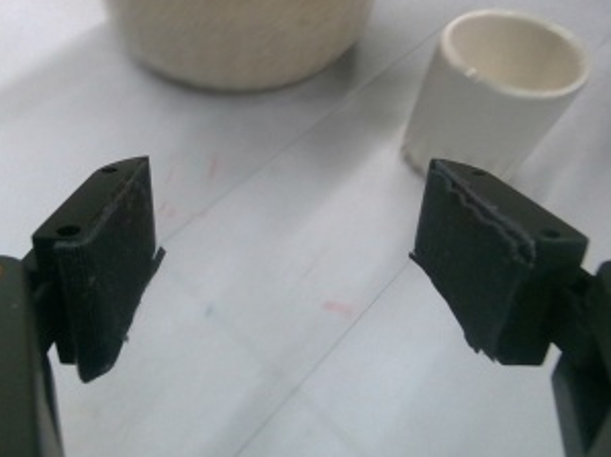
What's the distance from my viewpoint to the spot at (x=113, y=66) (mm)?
280

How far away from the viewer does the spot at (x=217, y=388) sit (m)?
0.176

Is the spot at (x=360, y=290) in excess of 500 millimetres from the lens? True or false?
false

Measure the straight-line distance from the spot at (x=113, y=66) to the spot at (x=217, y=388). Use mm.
220

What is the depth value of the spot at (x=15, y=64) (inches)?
10.7

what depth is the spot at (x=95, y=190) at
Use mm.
90

